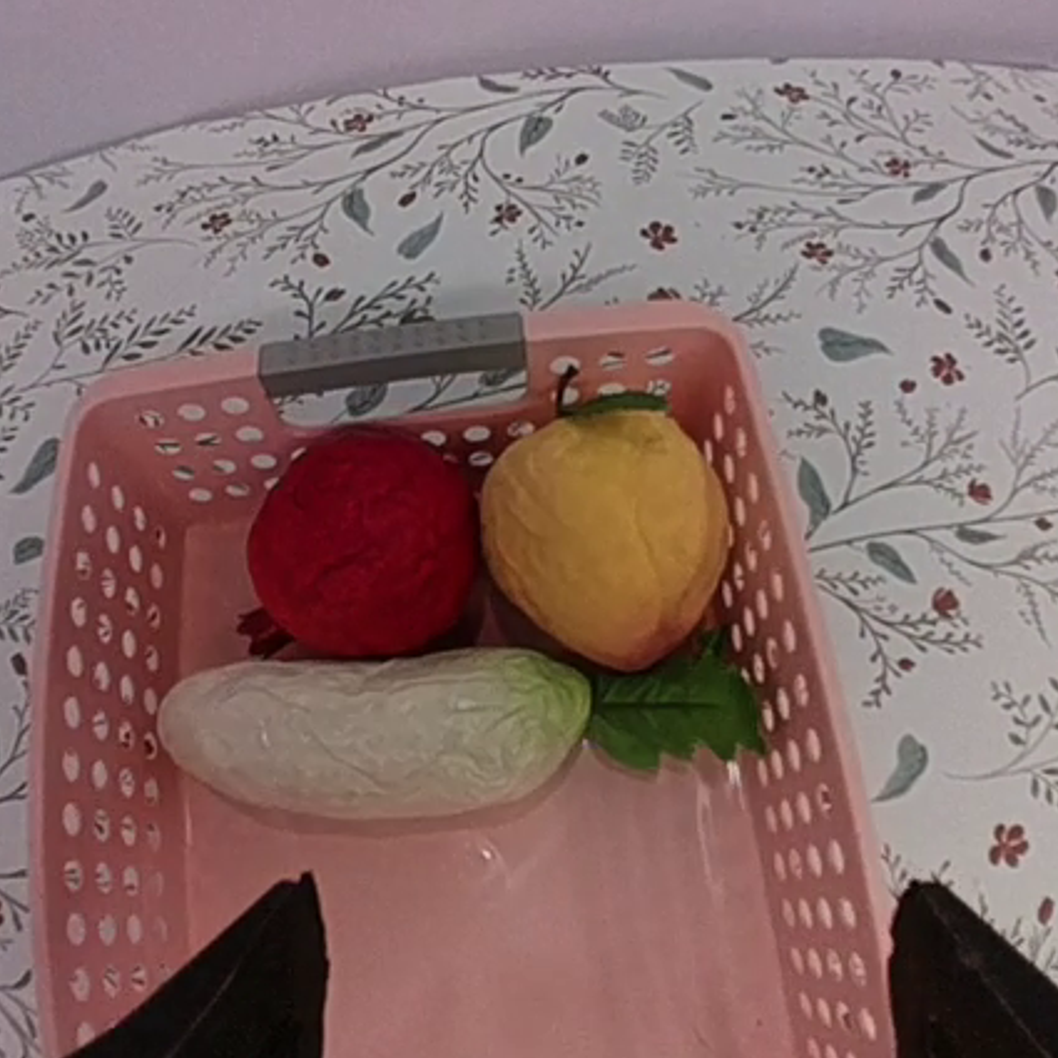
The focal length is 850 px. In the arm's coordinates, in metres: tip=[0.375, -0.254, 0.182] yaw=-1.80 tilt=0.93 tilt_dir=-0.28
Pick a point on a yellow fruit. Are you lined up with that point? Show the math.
Yellow fruit: at (606, 533)
Spot straight below the gripper: (575, 918)
Offset right in the image ≈ 0.006 m
Offset up in the image ≈ 0.102 m
Image right, in the arm's axes = (cos(yaw), sin(yaw)) = (cos(-1.80), sin(-1.80)) = (-0.227, -0.974)
Image up, in the arm's axes = (-sin(yaw), cos(yaw)) = (0.974, -0.227)
Move = offset right × image right + offset up × image up = 0.006 × (-0.227, -0.974) + 0.102 × (0.974, -0.227) = (0.098, -0.029) m
New position = tip + move = (0.375, -0.254) + (0.098, -0.029) = (0.473, -0.283) m
Distance to move = √(0.098² + (-0.029)²) = 0.102 m
Lined up (within 0.02 m)? 0.102 ≥ 0.02, so no
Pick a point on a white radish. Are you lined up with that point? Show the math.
White radish: at (369, 730)
Spot straight below the gripper: (575, 918)
Offset right in the image ≈ -0.057 m
Offset up in the image ≈ 0.048 m
Image right, in the arm's axes = (cos(yaw), sin(yaw)) = (cos(-1.80), sin(-1.80)) = (-0.227, -0.974)
Image up, in the arm's axes = (-sin(yaw), cos(yaw)) = (0.974, -0.227)
Move = offset right × image right + offset up × image up = -0.057 × (-0.227, -0.974) + 0.048 × (0.974, -0.227) = (0.060, 0.045) m
New position = tip + move = (0.375, -0.254) + (0.060, 0.045) = (0.435, -0.209) m
Distance to move = √(0.060² + 0.045²) = 0.075 m
Lined up (within 0.02 m)? 0.075 ≥ 0.02, so no
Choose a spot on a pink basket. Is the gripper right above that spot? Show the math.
Pink basket: at (110, 738)
Spot straight below the gripper: (575, 918)
Offset right in the image ≈ -0.138 m
Offset up in the image ≈ 0.040 m
Image right, in the arm's axes = (cos(yaw), sin(yaw)) = (cos(-1.80), sin(-1.80)) = (-0.227, -0.974)
Image up, in the arm's axes = (-sin(yaw), cos(yaw)) = (0.974, -0.227)
Move = offset right × image right + offset up × image up = -0.138 × (-0.227, -0.974) + 0.040 × (0.974, -0.227) = (0.070, 0.125) m
New position = tip + move = (0.375, -0.254) + (0.070, 0.125) = (0.445, -0.129) m
Distance to move = √(0.070² + 0.125²) = 0.143 m
Lined up (within 0.02 m)? 0.143 ≥ 0.02, so no
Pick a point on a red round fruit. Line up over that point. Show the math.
Red round fruit: at (359, 543)
Spot straight below the gripper: (575, 918)
Offset right in the image ≈ -0.063 m
Offset up in the image ≈ 0.099 m
Image right, in the arm's axes = (cos(yaw), sin(yaw)) = (cos(-1.80), sin(-1.80)) = (-0.227, -0.974)
Image up, in the arm's axes = (-sin(yaw), cos(yaw)) = (0.974, -0.227)
Move = offset right × image right + offset up × image up = -0.063 × (-0.227, -0.974) + 0.099 × (0.974, -0.227) = (0.111, 0.039) m
New position = tip + move = (0.375, -0.254) + (0.111, 0.039) = (0.486, -0.215) m
Distance to move = √(0.111² + 0.039²) = 0.118 m
Lined up to begin with (within 0.02 m)? 0.118 ≥ 0.02, so no
